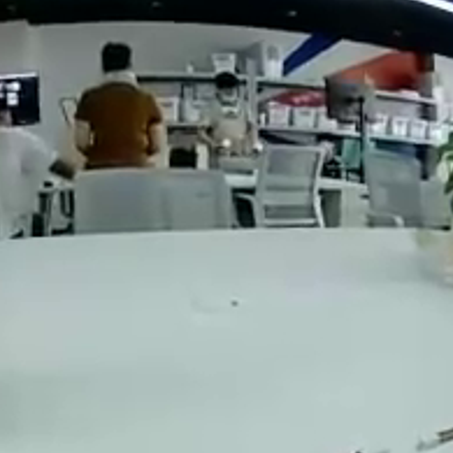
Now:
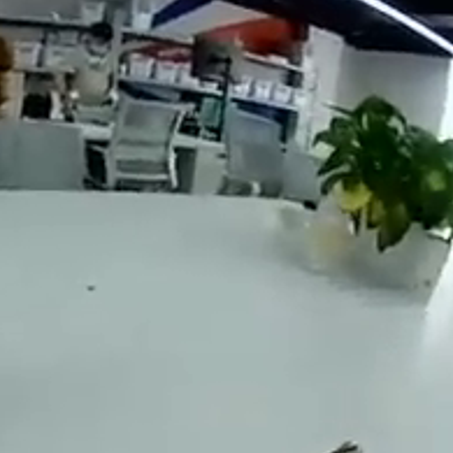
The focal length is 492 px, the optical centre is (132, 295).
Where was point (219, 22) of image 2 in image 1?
[348, 62]
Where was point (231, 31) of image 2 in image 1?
[360, 70]
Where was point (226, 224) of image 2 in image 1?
[363, 248]
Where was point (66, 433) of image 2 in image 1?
[207, 410]
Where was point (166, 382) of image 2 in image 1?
[302, 372]
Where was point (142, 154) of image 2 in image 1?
[288, 199]
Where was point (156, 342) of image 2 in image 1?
[295, 343]
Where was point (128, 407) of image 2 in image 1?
[266, 392]
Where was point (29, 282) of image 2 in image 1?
[178, 300]
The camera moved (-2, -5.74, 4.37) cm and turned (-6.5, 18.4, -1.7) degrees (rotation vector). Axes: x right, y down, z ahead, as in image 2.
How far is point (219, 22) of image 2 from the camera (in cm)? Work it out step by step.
In image 1: (348, 62)
Lens distortion: too large to triangulate
Depth ≈ 555.5 cm
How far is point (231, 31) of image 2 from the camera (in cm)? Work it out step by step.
In image 1: (360, 70)
Lens distortion: too large to triangulate
Depth ≈ 563.8 cm
